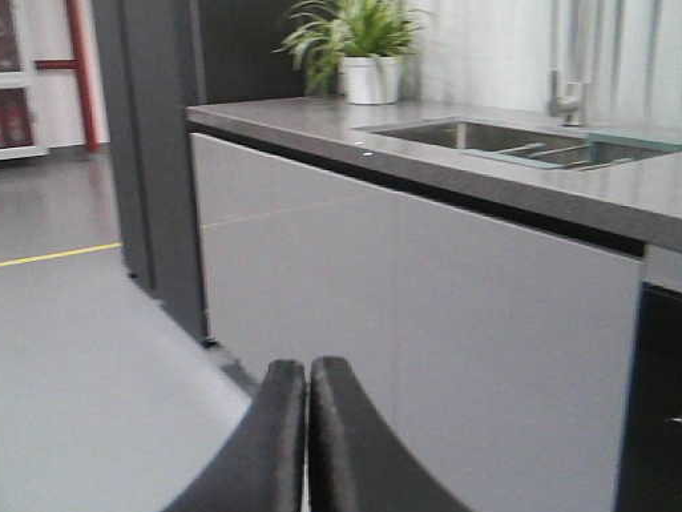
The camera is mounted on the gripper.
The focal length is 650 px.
camera range to the potted plant near 363,33 (metres): 1.8
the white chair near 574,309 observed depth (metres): No white chair in this image
camera range to pixel 36,331 (metres): 2.3
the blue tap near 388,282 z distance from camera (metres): Not in frame
less depth (pixel 455,27 vs the tap near 580,27): tap near 580,27
